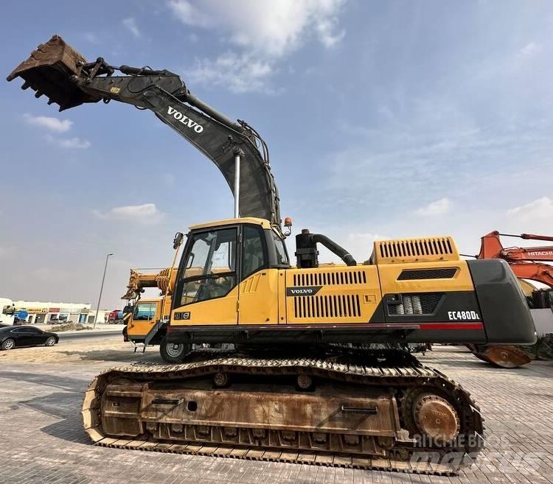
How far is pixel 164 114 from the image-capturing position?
8195mm

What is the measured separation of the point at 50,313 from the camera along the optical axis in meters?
56.8

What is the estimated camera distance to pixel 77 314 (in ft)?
214

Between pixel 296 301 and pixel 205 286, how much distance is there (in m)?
1.46

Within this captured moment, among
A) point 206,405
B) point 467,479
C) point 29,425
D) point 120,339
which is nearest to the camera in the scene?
point 467,479

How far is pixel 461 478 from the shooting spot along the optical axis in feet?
11.1

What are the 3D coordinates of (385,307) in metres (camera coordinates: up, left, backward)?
(-0.85, -1.42, -3.90)

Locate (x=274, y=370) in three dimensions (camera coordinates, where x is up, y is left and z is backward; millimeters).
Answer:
(-1738, 25, -4066)

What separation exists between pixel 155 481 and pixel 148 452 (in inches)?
37.4

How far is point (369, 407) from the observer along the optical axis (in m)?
3.76

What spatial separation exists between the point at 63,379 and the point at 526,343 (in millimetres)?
11670

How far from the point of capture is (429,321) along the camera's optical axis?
3.76 meters

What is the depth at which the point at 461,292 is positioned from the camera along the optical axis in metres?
3.78

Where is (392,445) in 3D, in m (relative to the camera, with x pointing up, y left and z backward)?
(-2.50, -1.43, -3.71)

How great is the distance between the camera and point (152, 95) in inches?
333

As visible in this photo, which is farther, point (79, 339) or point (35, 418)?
point (79, 339)

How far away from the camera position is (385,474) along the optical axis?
3484mm

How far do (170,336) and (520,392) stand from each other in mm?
8755

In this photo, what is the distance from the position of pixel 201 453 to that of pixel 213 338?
147 centimetres

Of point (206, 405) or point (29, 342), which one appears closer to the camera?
point (206, 405)

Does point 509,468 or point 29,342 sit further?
point 29,342

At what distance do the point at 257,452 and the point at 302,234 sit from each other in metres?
3.11

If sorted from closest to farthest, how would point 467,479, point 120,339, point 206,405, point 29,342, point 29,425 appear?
point 467,479
point 206,405
point 29,425
point 29,342
point 120,339
